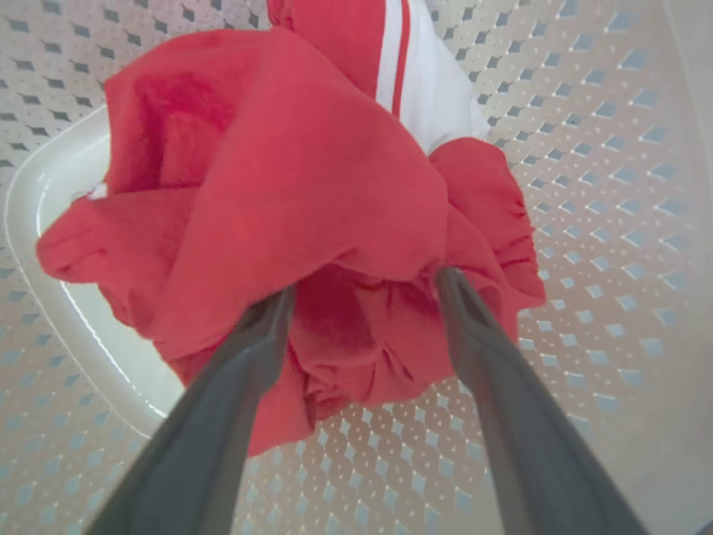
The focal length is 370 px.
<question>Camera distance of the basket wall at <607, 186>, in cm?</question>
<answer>From where the picture was taken, the basket wall at <607, 186> is about 15.4 centimeters away.</answer>
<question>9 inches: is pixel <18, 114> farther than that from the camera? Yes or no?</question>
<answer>No.</answer>
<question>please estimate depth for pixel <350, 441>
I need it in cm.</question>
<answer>Pixel <350, 441> has a depth from the camera of 17.7 centimeters.</answer>
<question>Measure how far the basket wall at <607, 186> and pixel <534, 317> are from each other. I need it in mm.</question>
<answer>A straight line from the basket wall at <607, 186> to pixel <534, 317> would be 73 millimeters long.</answer>
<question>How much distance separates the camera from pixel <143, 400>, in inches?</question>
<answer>Along the camera's viewing axis, pixel <143, 400> is 8.4 inches out.</answer>
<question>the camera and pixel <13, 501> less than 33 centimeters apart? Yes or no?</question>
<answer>Yes.</answer>
